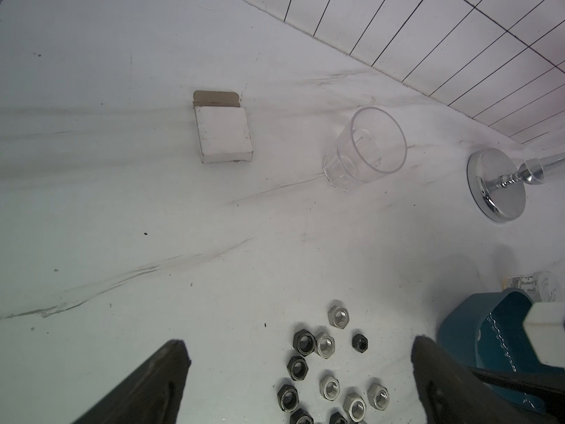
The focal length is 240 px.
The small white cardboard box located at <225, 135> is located 25.1 centimeters from the end effector's fingertips.
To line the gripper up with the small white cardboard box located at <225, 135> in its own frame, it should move 7.8 centimeters to the left and 3.6 centimeters up.
